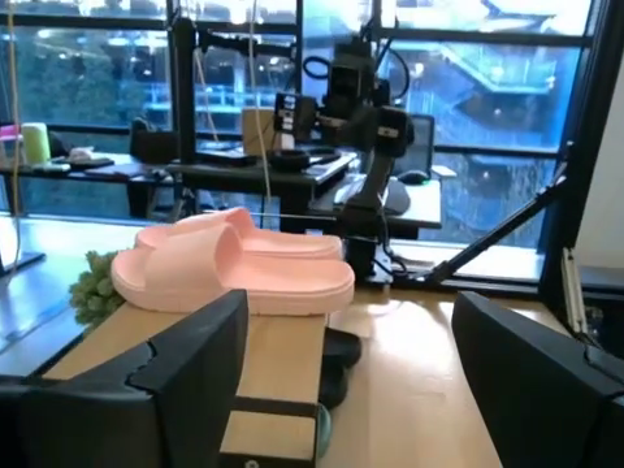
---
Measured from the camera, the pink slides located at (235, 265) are 0.44m away.
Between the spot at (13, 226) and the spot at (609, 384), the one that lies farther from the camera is the spot at (13, 226).
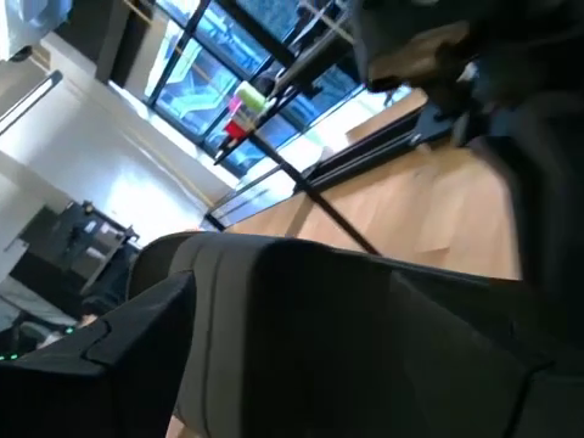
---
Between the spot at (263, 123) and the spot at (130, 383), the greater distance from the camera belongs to the spot at (263, 123).
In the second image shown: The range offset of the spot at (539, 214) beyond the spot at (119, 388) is 0.08m.
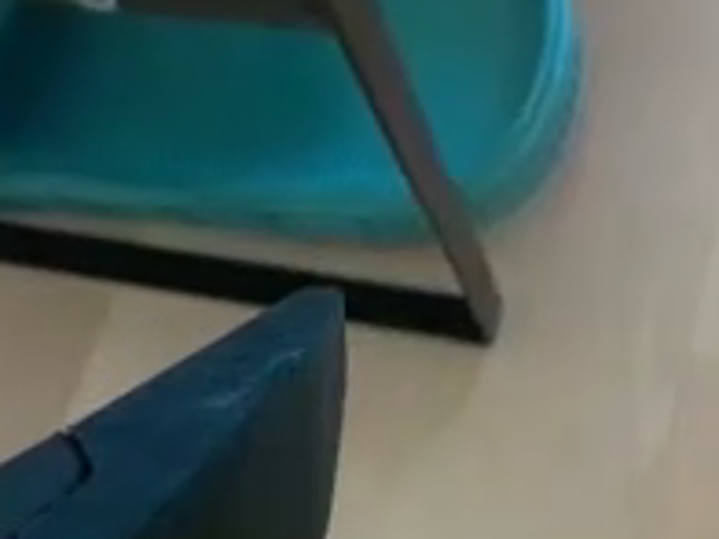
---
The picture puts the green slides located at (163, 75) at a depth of 0.31m.
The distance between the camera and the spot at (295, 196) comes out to 0.28m.
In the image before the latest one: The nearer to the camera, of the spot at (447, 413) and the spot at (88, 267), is the spot at (447, 413).
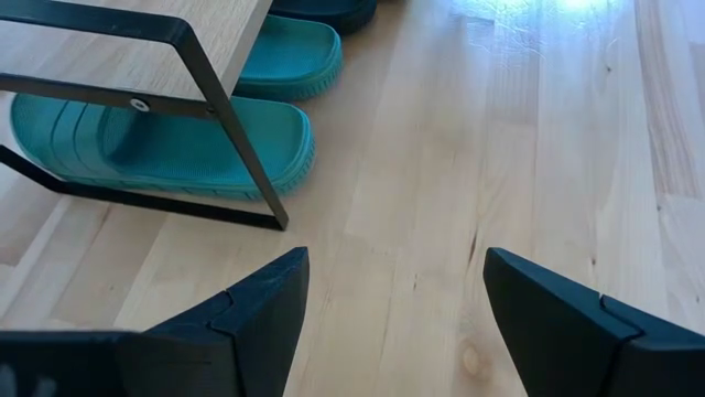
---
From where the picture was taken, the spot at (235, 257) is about 0.27m away.
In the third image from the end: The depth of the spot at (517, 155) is 0.15m.
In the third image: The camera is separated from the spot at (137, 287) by 0.32m.
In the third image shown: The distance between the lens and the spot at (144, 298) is 0.32m.
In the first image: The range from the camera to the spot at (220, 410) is 0.08m.
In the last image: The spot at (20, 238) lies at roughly 0.28m from the camera.
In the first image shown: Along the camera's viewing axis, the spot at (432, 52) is 2.94m out.
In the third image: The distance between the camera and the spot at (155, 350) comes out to 0.31m.
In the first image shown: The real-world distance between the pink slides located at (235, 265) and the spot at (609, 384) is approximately 0.40m.
